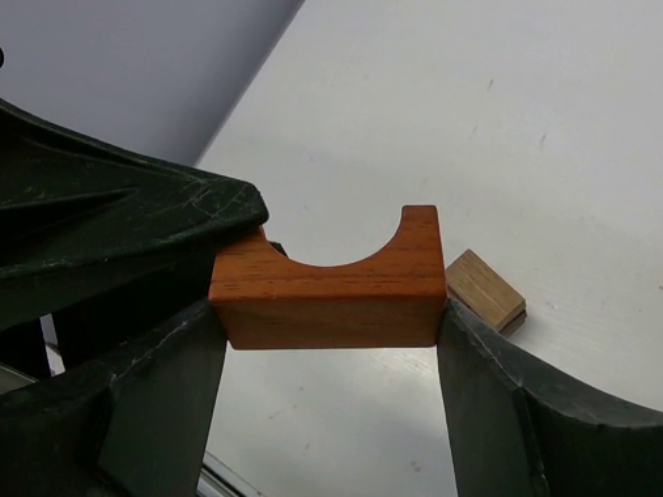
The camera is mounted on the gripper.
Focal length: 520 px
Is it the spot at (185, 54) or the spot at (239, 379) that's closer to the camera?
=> spot at (239, 379)
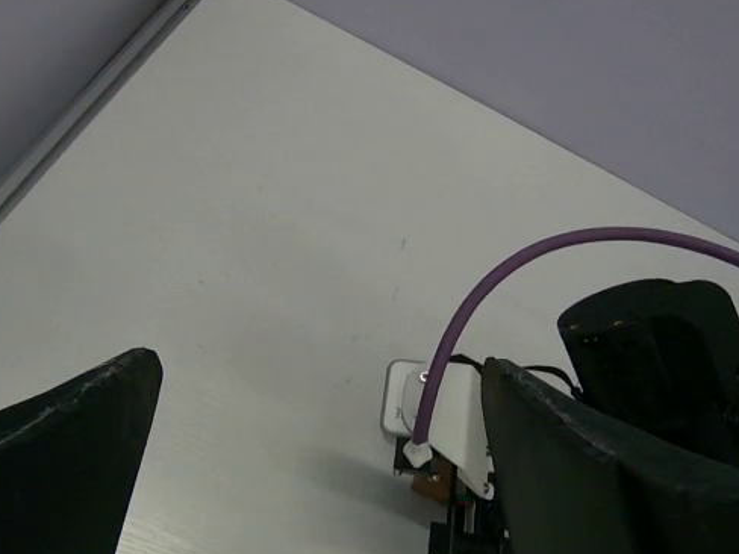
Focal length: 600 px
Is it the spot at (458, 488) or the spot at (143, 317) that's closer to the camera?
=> spot at (458, 488)
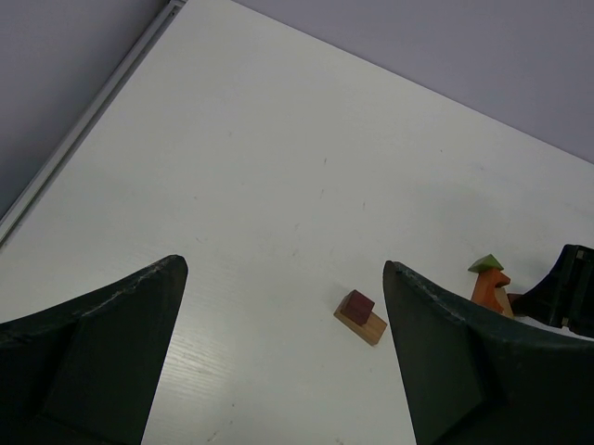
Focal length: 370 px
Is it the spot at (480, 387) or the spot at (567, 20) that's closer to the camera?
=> spot at (480, 387)
